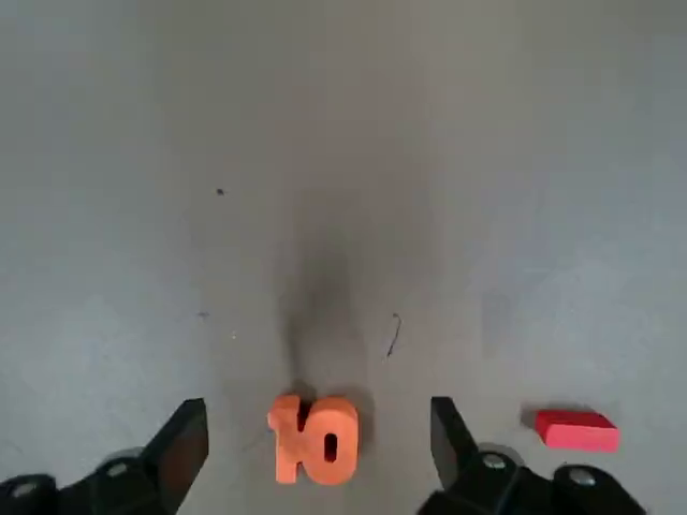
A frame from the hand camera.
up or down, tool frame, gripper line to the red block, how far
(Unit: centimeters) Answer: Down: 2.3 centimeters
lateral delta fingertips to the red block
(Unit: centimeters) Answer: Right: 10.4 centimeters
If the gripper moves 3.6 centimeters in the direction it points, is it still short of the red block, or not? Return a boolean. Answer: False
